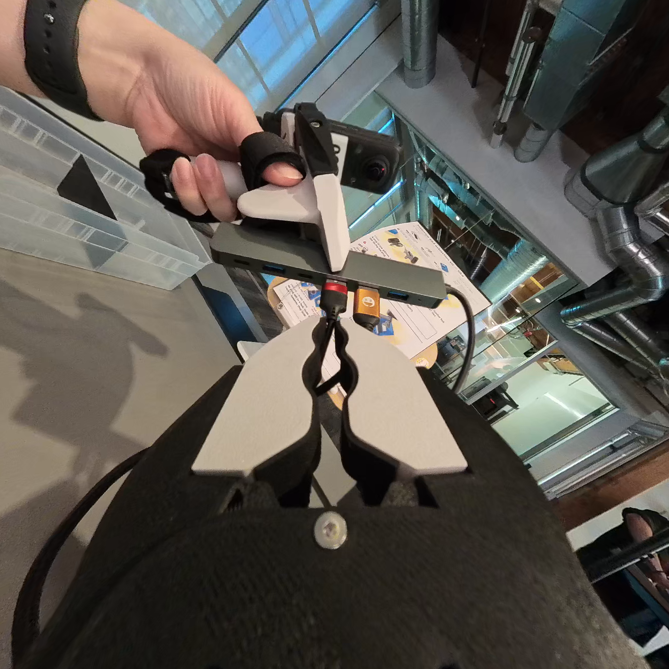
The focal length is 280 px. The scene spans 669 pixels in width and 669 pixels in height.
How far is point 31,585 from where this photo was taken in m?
0.193

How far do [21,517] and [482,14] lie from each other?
4294 millimetres

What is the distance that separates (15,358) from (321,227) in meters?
0.333

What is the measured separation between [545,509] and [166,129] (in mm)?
262

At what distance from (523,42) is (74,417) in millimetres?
2868

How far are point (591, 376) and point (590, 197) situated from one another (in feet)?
7.169

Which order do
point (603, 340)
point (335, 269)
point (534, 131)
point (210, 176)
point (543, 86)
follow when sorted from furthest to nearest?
point (603, 340) → point (534, 131) → point (543, 86) → point (210, 176) → point (335, 269)

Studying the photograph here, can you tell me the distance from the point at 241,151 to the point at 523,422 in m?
5.100

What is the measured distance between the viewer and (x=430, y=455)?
0.067m

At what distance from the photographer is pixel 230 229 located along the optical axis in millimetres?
161

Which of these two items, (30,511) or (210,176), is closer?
(210,176)

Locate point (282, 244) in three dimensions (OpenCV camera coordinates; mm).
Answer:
(-30, -53, 163)

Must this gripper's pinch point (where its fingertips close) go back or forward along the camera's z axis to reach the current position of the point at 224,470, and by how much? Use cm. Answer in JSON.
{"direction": "back", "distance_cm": 8.1}

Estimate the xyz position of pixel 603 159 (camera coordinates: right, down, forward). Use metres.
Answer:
(1.926, -1.252, 2.011)

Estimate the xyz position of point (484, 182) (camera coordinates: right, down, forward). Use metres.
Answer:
(1.416, -1.435, 2.643)

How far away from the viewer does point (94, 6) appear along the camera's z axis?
16.0cm

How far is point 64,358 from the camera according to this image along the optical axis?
0.309m

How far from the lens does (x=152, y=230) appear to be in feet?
1.909

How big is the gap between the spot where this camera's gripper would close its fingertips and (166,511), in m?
0.103

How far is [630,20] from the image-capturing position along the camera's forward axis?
4.844ft

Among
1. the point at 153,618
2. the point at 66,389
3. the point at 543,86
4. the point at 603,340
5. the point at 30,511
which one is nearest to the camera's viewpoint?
the point at 153,618

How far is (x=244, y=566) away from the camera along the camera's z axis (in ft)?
0.150

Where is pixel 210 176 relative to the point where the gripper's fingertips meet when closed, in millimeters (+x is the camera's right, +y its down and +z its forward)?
(-79, -95, 36)

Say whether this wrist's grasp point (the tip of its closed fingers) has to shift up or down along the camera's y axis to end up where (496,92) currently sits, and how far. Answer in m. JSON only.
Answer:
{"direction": "up", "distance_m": 2.303}

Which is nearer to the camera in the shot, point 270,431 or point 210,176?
point 270,431

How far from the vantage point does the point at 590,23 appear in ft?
4.806
